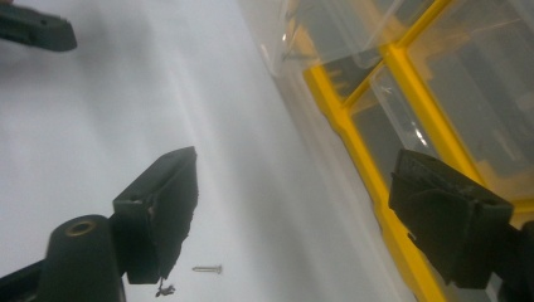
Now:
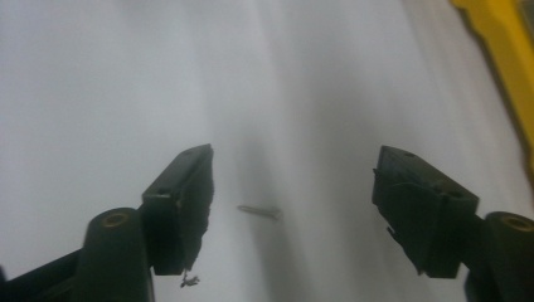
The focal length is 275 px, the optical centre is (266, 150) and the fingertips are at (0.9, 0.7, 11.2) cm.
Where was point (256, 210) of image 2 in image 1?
[205, 269]
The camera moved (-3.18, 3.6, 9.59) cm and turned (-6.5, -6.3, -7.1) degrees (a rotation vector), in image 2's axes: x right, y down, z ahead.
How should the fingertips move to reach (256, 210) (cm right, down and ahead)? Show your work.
Match in image 1: (205, 269)
Lens distortion: small
Without the rotation = (205, 269) rotated by (6.5, 6.3, 7.1) degrees = (226, 226)
Shift in x = 226 - 256 = -30 px
Pixels from centre = 226 - 266 = -40 px
Depth = (focal length · move right - pixels from centre · move ahead) / shift = (275 · (-3.18) - (-40) · 9.59) / (-30) = (-874.5 - (-383.6)) / (-30) = -490.9 / (-30) = 16.4 cm
Right of the camera = (x - centre x) · depth / focal length = (256 - 266) · 16.4 / 275 = -0.6 cm
Down from the camera = (y - centre y) · depth / focal length = (210 - 150) · 16.4 / 275 = 3.6 cm
From the fingertips = (right, down, depth) - fingertips = (-0.6, 3.6, 16.4) - (0.9, 0.7, 11.2) = (-1.5, 2.9, 5.2) cm
Would the fingertips close on that exact spot? no
